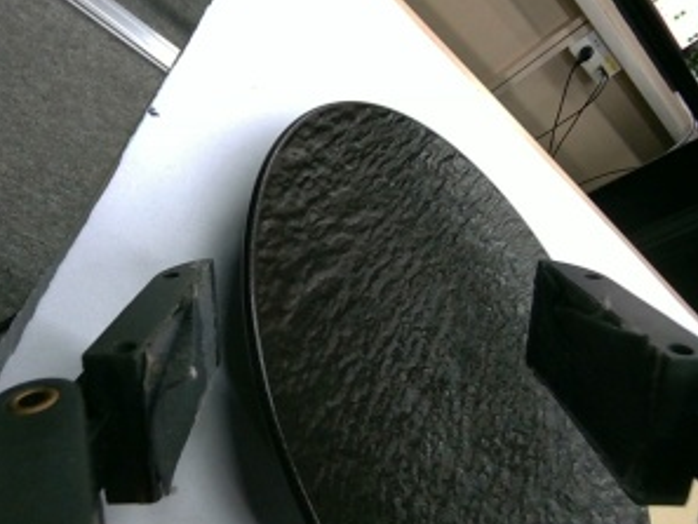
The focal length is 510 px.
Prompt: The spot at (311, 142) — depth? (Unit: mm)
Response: 164

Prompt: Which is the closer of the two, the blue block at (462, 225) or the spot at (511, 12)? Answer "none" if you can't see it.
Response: none

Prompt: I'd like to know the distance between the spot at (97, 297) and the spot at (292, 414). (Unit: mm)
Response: 52

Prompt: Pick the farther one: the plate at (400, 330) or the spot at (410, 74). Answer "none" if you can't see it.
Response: spot at (410, 74)

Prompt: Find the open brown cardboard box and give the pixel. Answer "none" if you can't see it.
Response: none

